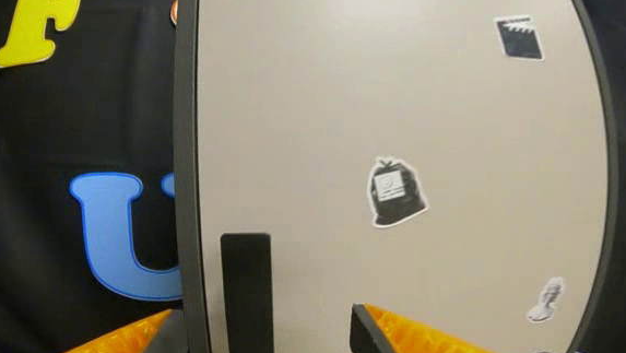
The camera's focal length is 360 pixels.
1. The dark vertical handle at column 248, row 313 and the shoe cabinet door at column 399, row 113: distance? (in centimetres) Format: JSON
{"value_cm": 18.4}
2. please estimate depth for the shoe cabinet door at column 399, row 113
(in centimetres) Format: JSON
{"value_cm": 23.5}
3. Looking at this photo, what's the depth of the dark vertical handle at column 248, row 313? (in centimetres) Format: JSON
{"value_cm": 22.1}
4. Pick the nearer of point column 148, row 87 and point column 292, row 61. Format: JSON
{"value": "point column 292, row 61"}
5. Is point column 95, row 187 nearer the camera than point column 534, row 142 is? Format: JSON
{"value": false}
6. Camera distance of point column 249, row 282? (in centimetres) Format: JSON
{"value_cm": 22.2}
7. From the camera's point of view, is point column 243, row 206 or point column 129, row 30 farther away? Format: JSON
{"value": "point column 129, row 30"}
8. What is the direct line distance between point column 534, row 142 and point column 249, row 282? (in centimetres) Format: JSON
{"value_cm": 24.2}
